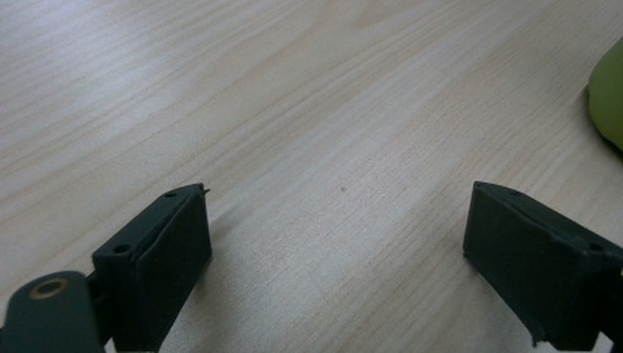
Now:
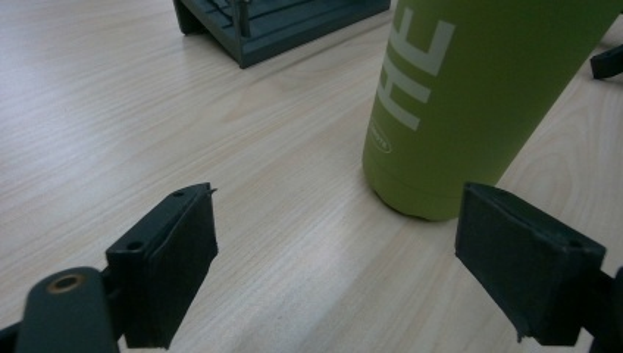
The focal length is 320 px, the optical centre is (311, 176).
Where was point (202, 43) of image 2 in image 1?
out of view
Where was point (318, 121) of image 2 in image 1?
[491, 29]
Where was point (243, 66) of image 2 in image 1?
out of view
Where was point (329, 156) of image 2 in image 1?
[521, 84]
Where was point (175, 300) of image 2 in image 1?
on the gripper
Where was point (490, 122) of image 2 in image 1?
out of view
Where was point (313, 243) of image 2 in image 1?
hidden
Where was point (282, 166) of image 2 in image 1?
[457, 97]
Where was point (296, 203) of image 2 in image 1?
[489, 154]
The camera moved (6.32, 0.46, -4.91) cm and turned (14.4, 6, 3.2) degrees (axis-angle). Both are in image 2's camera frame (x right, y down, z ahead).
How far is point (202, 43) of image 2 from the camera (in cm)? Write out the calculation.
Same point in image 1: out of view, so can't triangulate
Depth by eye ≈ 29.9 cm
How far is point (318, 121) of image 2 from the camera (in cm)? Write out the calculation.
Same point in image 1: (491, 29)
Lens distortion: small
Without the rotation = (491, 29) rotated by (-14.4, -6, -3.2) degrees = (432, 115)
Parallax in x = 432 - 318 = 114 px
Pixels from centre = 432 - 311 = 121 px
Depth = (focal length × move right - pixels from centre × move ahead) / parallax = (320 × 6.32 - 121 × (-4.91)) / 114 = (2022.4 - (-594.11)) / 114 = 2616.51 / 114 = 23.0 cm
